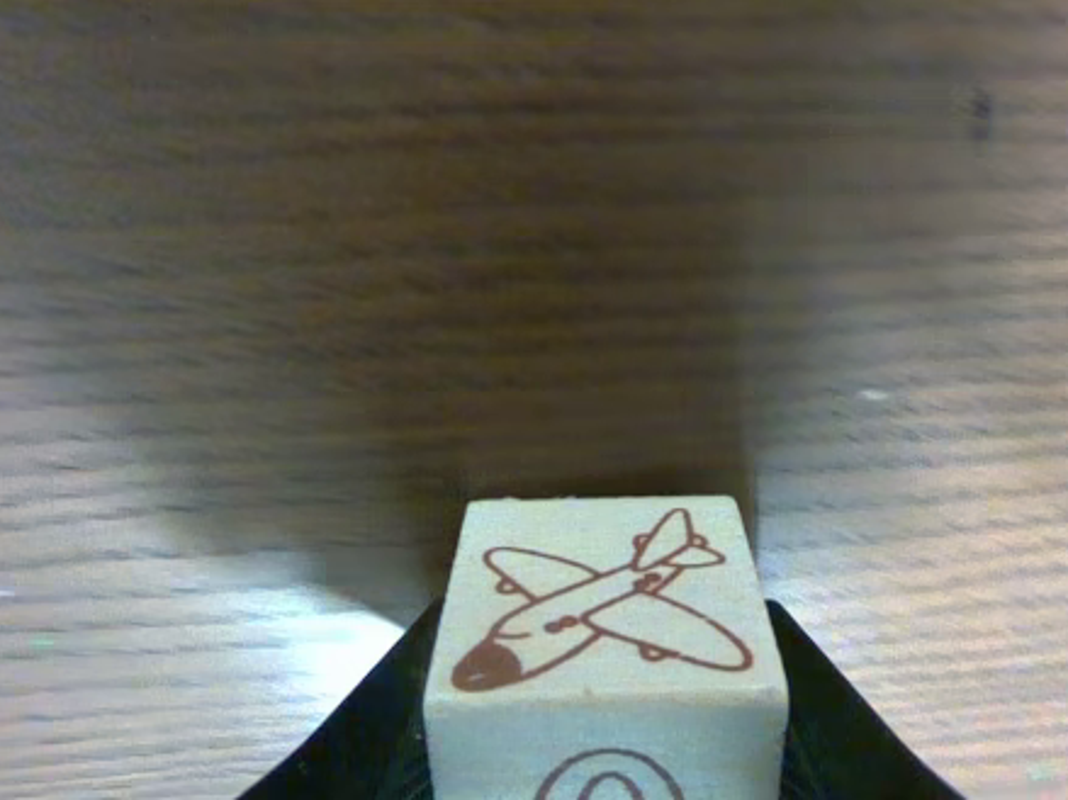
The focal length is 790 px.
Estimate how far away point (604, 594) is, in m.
0.08
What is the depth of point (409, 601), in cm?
9.5
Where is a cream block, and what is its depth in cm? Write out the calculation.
Pixel: (606, 689)
Endpoints: (436, 648), (774, 648)
Span in the image = 774 - 436 = 338 px
Actual span ≈ 3.0 cm
Depth = focal length * actual span / span in the image = 790 * 3.0 / 338 = 7.0 cm
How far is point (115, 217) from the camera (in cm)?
7.3
